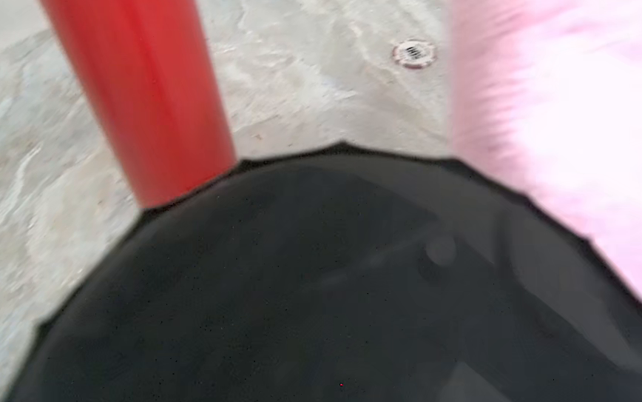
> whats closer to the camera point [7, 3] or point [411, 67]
point [411, 67]
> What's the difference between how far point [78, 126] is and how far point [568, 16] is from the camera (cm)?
32.5 cm
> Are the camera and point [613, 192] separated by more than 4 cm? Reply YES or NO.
YES
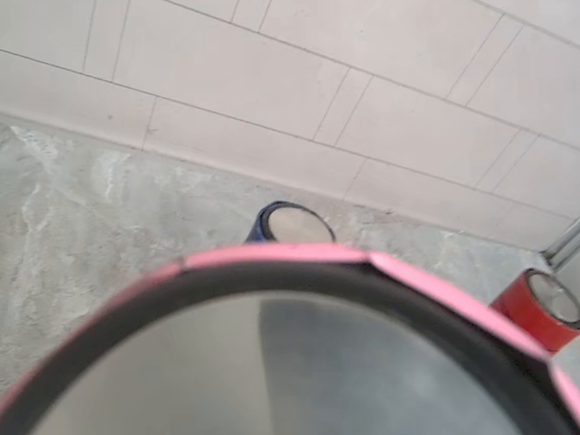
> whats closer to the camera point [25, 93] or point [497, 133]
point [25, 93]
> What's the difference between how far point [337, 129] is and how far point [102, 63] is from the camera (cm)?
12.0 cm
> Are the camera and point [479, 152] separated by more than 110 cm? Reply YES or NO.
NO
